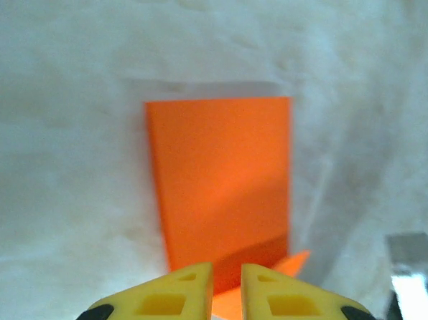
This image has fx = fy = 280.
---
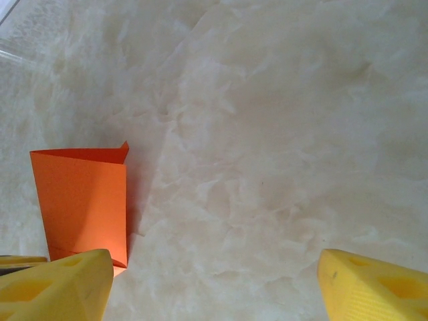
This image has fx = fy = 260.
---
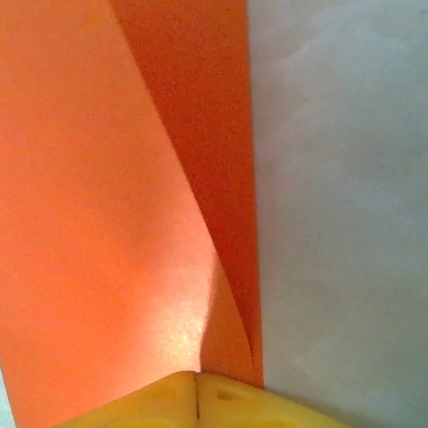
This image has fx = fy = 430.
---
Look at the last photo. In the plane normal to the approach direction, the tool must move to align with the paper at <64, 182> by 31mm to the left and 39mm up.
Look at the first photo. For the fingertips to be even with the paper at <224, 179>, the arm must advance 77mm.
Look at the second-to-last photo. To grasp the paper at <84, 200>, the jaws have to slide left.
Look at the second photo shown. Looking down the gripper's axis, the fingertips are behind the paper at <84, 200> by 130mm.
